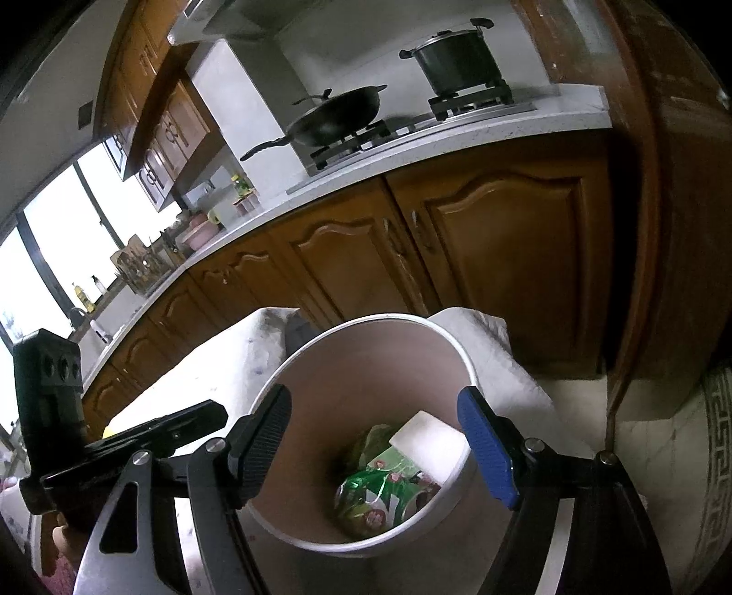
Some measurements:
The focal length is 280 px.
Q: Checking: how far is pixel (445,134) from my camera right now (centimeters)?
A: 43 centimeters
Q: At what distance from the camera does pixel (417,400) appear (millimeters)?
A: 302 millimeters
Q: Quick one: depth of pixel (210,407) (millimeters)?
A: 148 millimeters
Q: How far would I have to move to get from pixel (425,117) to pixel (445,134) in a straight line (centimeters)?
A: 55 centimeters
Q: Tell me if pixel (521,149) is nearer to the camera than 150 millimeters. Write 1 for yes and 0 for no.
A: 0
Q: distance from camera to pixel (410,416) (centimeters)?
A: 32 centimeters
